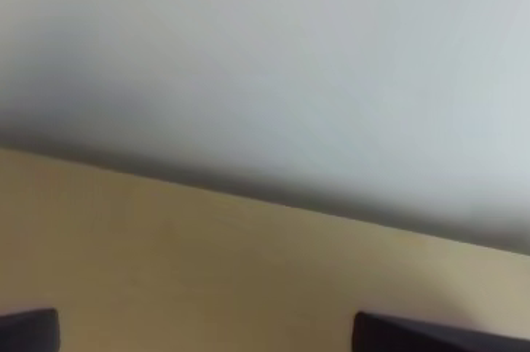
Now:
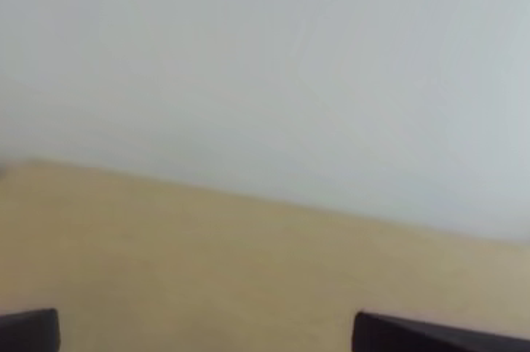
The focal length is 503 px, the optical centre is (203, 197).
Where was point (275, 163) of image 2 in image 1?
[175, 122]
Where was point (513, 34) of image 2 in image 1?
[465, 11]
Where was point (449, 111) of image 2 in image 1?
[372, 83]
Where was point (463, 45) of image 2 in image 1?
[401, 18]
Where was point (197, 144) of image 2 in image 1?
[92, 101]
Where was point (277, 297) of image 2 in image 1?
out of view
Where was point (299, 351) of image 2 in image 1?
out of view
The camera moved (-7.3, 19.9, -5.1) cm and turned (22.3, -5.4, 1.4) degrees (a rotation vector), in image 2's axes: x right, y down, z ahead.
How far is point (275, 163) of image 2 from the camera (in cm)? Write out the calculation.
In image 1: (175, 122)
Lens distortion: small
Corrected for the turn = (175, 122) rotated by (-22.3, 5.4, -1.4) degrees = (224, 321)
Shift in y = 321 - 163 = 158 px
Pixels from centre = 321 - 197 = 124 px
Depth = (focal length · move down - pixels from centre · move ahead) / shift = (503 · 19.9 - 124 · (-5.1)) / 158 = (10009.7 - (-632.4)) / 158 = 10642.1 / 158 = 67.4 cm
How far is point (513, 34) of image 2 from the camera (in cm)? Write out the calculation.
In image 1: (465, 11)
Lens distortion: too large to triangulate
Depth ≈ 57.1 cm
